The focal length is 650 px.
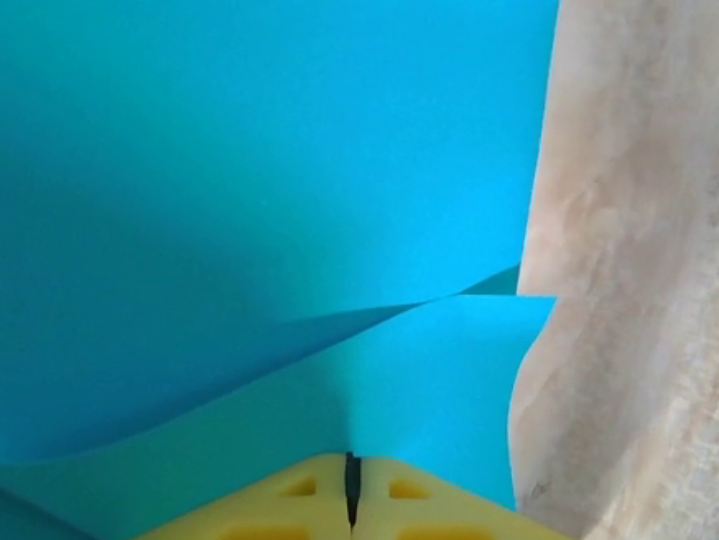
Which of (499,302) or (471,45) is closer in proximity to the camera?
(471,45)

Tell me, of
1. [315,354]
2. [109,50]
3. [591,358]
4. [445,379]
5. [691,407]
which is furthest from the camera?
[691,407]

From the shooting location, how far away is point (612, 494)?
0.668ft

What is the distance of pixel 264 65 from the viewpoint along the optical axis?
7.1 centimetres

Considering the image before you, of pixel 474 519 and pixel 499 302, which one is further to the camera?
pixel 499 302

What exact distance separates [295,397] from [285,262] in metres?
0.019

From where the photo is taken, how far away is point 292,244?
0.080 m

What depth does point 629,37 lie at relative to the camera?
13.6cm

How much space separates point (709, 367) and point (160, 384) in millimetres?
256

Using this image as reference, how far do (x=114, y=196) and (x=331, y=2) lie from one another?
0.113ft

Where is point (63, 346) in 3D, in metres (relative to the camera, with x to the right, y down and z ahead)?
(-0.029, 0.007, 0.062)

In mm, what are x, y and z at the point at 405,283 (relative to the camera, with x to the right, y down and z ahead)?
(7, 2, 98)

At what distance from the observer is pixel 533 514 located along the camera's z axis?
159mm

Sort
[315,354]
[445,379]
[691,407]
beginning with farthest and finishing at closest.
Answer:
[691,407]
[445,379]
[315,354]

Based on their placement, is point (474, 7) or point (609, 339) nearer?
point (474, 7)

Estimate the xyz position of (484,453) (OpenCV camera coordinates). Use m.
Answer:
(0.024, 0.036, 0.128)

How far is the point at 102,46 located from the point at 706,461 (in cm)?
32.7

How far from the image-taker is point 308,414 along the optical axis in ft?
0.292

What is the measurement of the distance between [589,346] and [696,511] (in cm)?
20.9

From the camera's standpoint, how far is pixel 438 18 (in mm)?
89

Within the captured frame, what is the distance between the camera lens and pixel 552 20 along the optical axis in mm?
111

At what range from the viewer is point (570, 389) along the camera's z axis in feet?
0.513

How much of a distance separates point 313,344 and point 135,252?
0.030 meters
